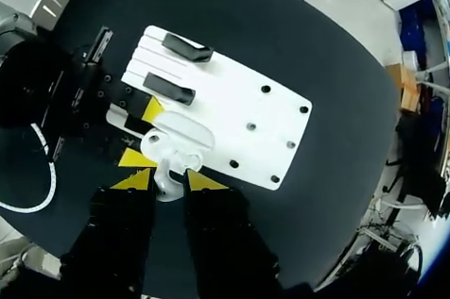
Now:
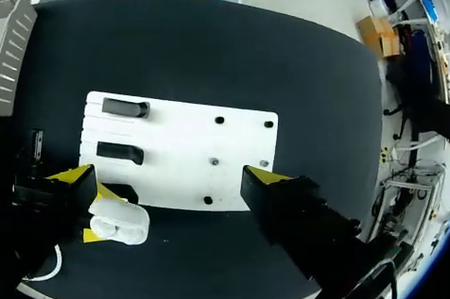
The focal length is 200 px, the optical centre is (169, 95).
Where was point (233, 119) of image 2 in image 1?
[277, 93]
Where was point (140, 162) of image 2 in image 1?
[188, 102]
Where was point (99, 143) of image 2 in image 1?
[149, 75]
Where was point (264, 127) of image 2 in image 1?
[299, 111]
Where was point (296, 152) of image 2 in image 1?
[318, 145]
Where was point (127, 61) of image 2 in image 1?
[193, 10]
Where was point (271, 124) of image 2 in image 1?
[306, 110]
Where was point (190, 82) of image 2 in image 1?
[247, 47]
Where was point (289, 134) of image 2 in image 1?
[317, 126]
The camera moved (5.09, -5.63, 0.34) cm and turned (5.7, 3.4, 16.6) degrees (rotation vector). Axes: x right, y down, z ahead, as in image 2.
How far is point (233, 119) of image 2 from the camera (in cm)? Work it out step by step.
Same point in image 1: (277, 93)
Lens distortion: too large to triangulate
Depth by eye ~ 28.2 cm
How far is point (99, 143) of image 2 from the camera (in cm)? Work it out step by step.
Same point in image 1: (149, 75)
Lens distortion: too large to triangulate
Depth by eye ~ 25.4 cm
